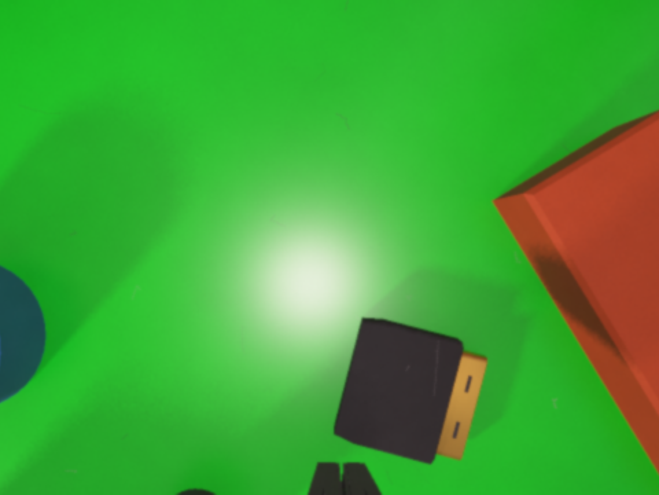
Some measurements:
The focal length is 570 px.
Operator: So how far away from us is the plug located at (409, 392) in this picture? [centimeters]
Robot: Looks like 16.0 centimeters.
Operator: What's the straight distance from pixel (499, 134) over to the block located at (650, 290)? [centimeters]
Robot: Best guess: 5.9 centimeters.
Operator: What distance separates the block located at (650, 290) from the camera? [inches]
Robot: That's 5.4 inches.
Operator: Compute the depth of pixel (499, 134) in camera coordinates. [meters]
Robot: Approximately 0.167 meters.
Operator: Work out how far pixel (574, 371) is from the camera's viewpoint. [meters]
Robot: It's 0.168 meters away.
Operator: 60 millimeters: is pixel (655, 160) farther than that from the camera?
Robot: Yes
